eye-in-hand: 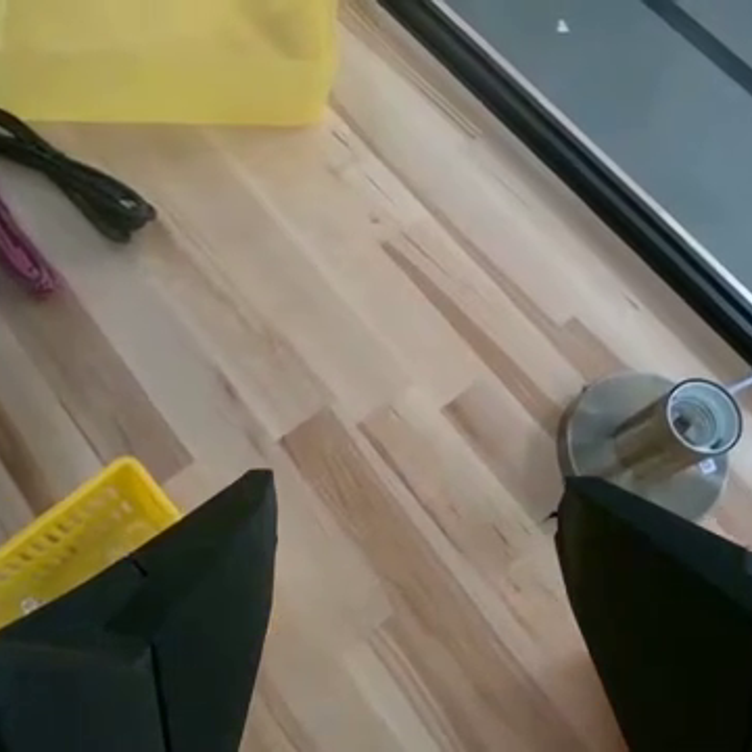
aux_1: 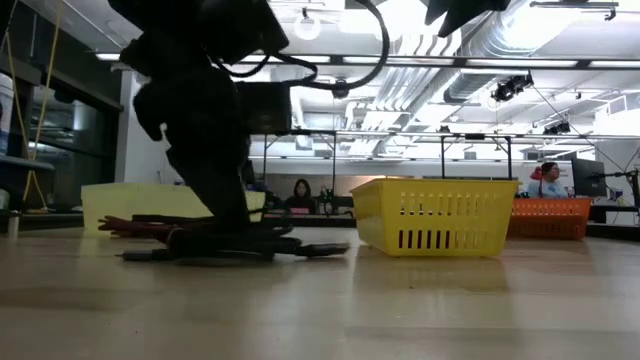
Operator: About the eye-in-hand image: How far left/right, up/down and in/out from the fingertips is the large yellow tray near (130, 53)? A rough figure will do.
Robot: Looks like 0.16 m left, 0.10 m up and 0.38 m forward.
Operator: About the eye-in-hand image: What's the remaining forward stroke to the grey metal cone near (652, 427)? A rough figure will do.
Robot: Around 0.24 m forward.
